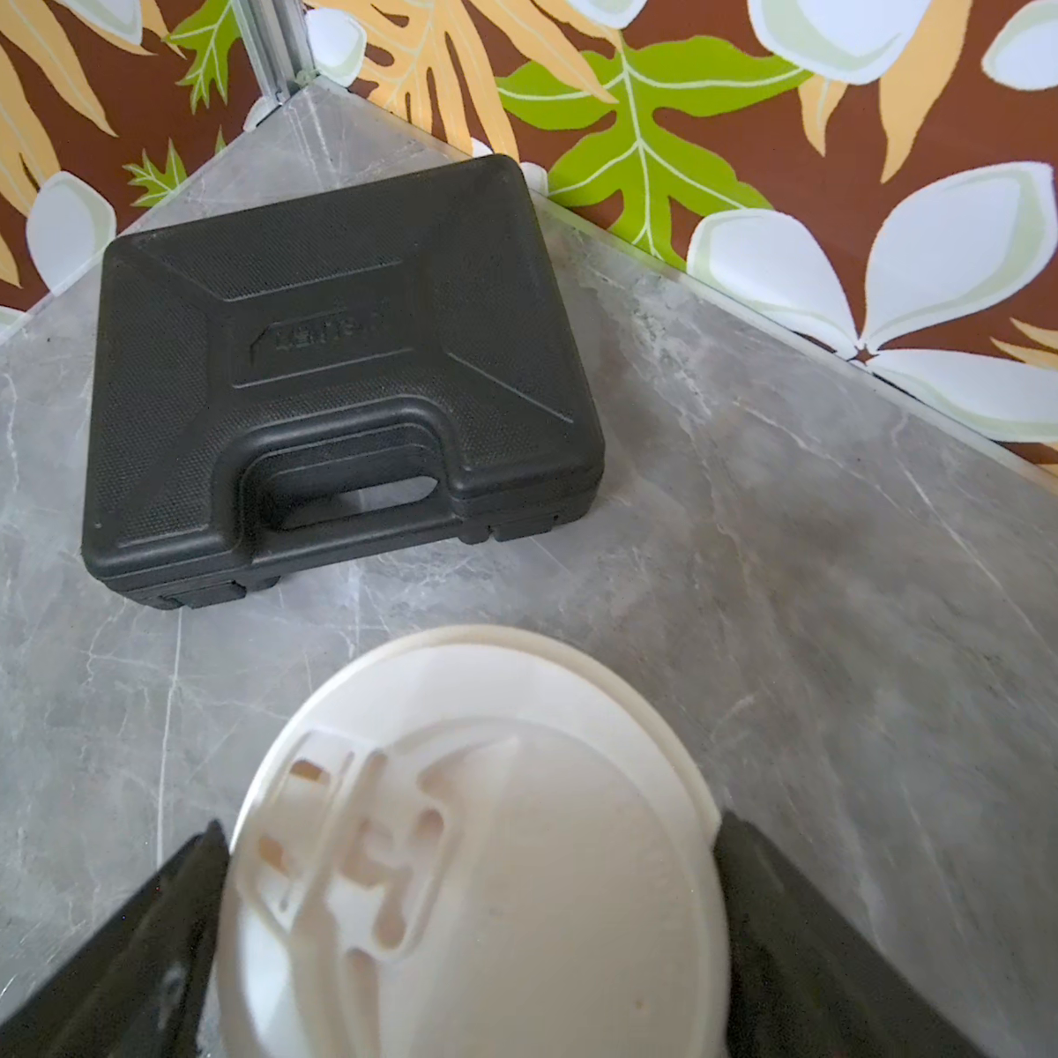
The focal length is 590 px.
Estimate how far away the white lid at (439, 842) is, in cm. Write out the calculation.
Physical size ≈ 7.6 cm
Opposite edges: (233, 842), (711, 842)
Size in the image = 711 − 233 = 478 px
Distance = focal length × physical size / size in the image = 590 × 7.6 / 478 = 9.4 cm
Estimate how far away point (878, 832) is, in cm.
24.6
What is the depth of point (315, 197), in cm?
31.6
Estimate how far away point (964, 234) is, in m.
0.268
